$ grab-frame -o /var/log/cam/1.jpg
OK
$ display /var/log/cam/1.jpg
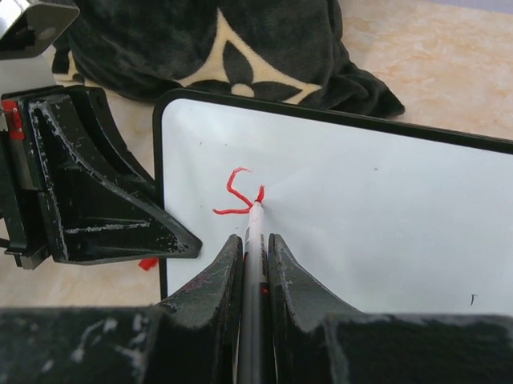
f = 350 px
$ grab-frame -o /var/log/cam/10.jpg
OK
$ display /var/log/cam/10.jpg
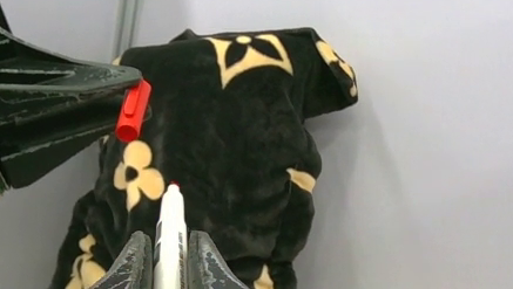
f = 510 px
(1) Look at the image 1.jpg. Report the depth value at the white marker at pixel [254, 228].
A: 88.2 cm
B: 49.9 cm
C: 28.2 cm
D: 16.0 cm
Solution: D
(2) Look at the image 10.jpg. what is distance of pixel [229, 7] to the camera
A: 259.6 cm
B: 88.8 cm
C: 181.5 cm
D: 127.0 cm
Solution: B
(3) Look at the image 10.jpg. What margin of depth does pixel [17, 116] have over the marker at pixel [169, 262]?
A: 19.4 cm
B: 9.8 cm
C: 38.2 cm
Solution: B
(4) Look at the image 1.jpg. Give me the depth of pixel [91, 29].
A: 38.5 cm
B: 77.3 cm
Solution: A
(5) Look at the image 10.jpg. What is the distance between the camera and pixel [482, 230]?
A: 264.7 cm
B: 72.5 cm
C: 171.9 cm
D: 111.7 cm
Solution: B
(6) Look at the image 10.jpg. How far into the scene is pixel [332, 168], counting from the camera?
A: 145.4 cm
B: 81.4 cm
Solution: B
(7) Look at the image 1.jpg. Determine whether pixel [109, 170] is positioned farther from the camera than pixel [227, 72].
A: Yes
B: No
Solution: B
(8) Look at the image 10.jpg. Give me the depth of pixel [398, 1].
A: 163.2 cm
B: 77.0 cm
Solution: B
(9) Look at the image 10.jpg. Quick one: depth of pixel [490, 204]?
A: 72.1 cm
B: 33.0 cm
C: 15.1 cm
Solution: A
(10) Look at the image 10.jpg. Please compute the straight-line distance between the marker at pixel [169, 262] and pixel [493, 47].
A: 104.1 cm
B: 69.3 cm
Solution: B
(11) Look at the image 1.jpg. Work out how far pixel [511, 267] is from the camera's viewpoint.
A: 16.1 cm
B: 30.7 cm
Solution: A
